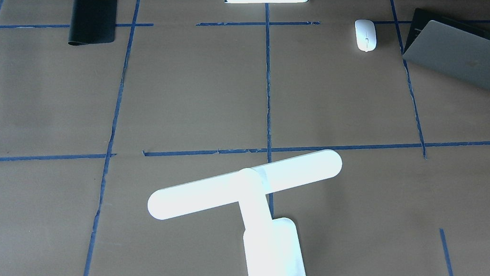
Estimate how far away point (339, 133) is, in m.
0.860
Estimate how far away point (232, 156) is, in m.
0.821
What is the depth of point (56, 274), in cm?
70.4
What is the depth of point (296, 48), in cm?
96.6
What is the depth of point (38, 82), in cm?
88.4
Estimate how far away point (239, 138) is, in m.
0.845
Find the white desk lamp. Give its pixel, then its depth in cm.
(272, 248), 42.0 cm
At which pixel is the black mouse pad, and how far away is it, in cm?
(93, 19), 96.9 cm
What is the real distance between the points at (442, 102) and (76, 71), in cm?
101.9
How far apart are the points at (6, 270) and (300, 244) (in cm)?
63.3
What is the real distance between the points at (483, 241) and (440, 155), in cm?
21.6
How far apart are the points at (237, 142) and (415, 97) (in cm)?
50.7
